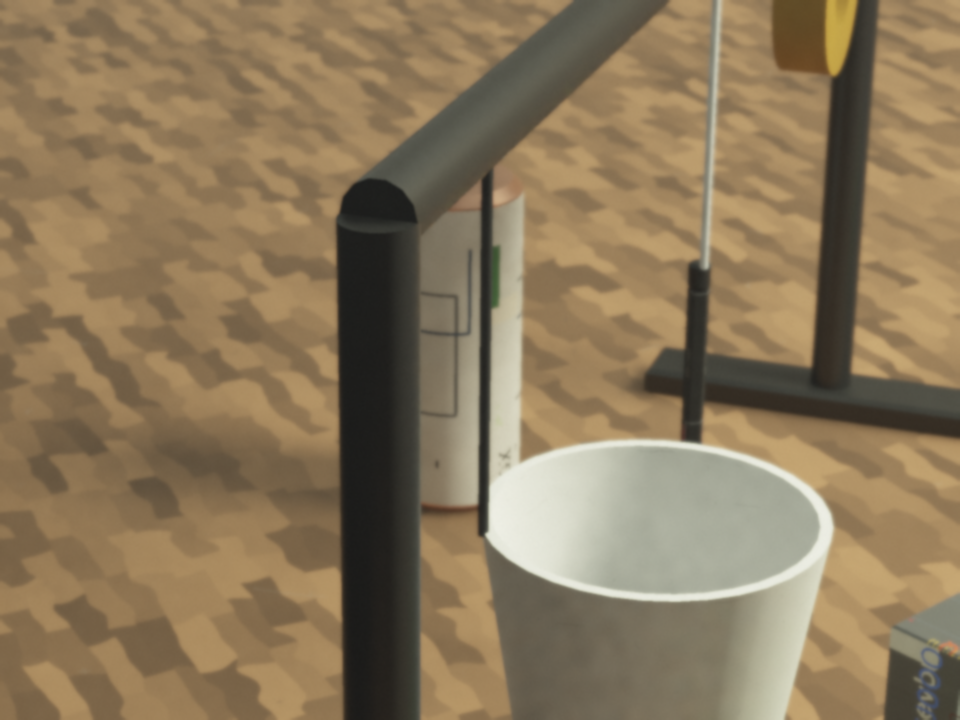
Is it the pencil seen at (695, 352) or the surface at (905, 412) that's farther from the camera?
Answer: It would be the surface at (905, 412).
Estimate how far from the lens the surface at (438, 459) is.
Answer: I'd estimate 0.982 metres.
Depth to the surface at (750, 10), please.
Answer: Looks like 1.687 metres.
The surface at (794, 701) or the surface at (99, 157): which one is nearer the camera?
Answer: The surface at (794, 701), by the look of it.
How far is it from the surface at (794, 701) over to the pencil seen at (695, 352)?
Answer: Around 0.132 metres.
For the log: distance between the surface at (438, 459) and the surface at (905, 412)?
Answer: Around 0.215 metres.
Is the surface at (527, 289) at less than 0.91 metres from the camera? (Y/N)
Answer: N
